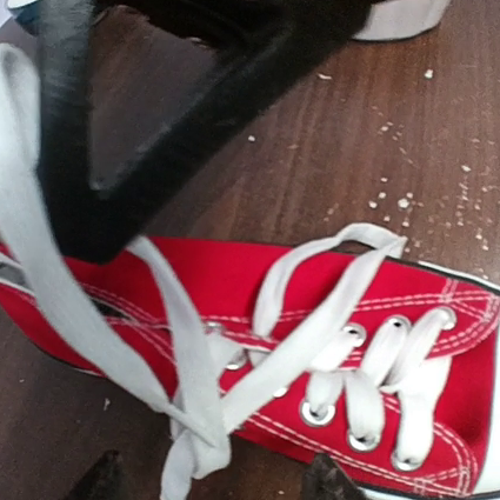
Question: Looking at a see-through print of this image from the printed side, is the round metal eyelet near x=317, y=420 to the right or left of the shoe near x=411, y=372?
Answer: left

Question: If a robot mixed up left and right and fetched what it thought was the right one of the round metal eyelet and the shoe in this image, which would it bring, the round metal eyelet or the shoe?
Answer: the round metal eyelet

